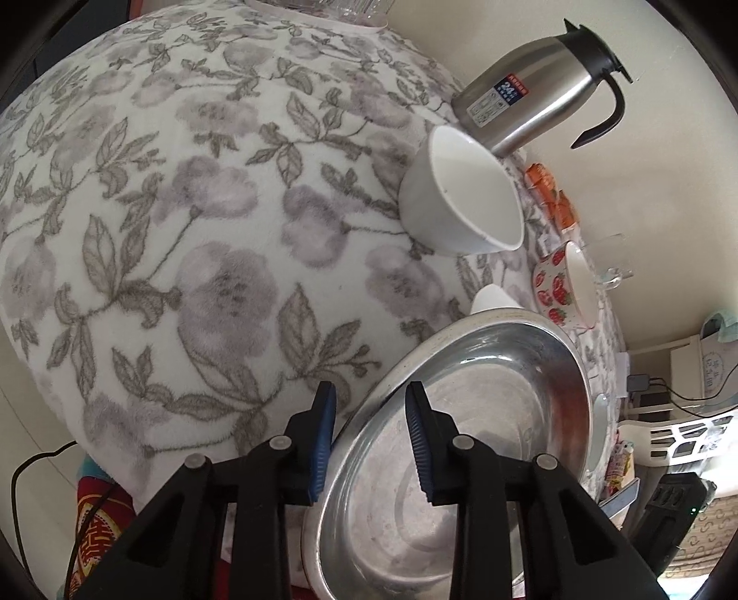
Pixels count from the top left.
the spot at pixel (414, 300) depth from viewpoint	22.0 centimeters.
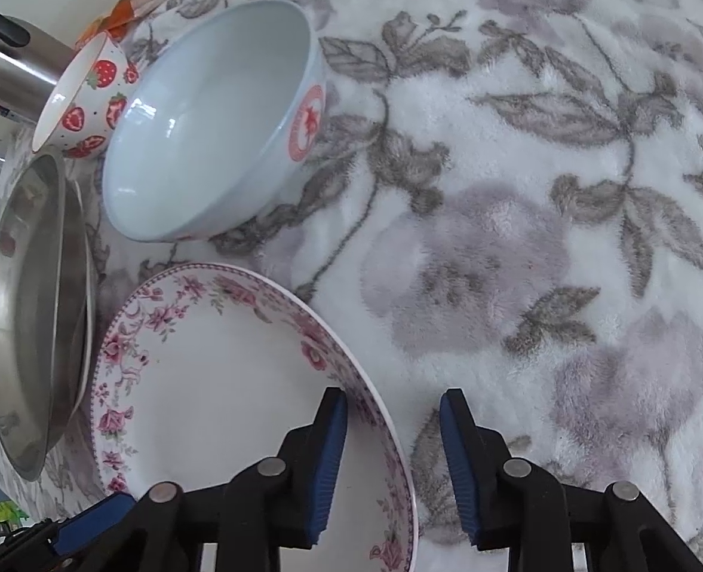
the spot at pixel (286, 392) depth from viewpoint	14.4 centimeters.
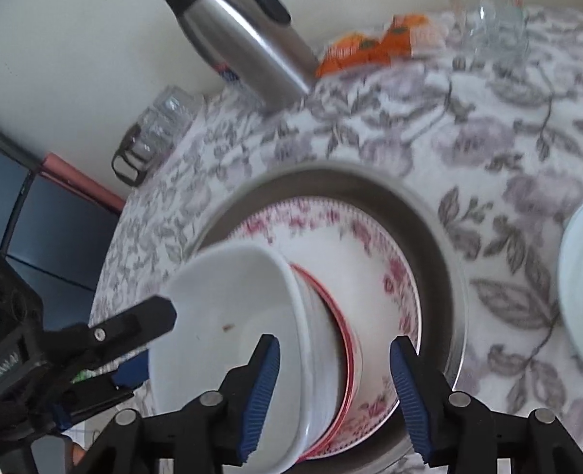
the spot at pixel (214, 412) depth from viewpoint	6.9 centimeters.
